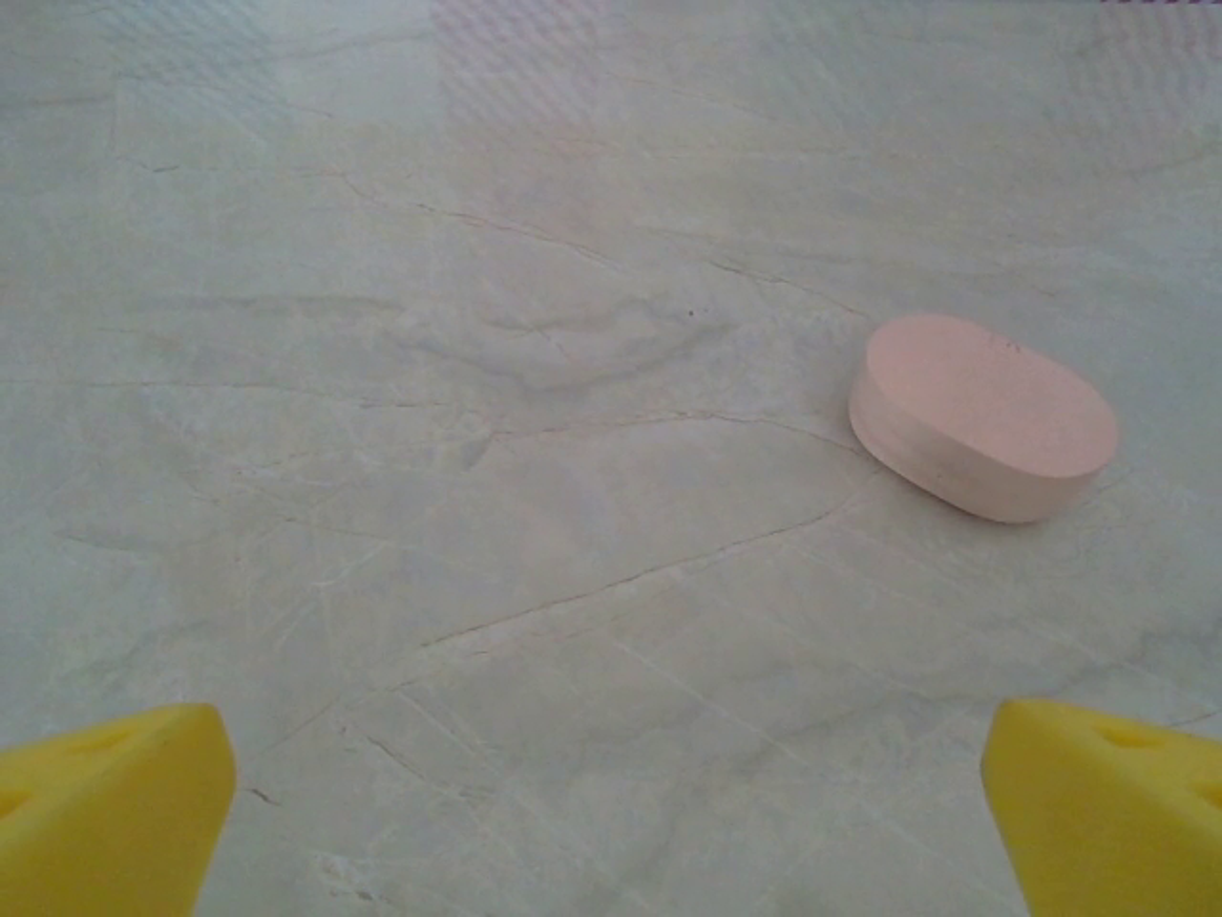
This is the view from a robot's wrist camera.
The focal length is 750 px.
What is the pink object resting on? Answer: A marble-patterned surface
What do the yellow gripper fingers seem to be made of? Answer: Plastic
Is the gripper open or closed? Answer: The gripper is open, with its two fingers spread apart.
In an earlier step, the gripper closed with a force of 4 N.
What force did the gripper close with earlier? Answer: 4 N
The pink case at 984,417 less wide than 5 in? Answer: Yes
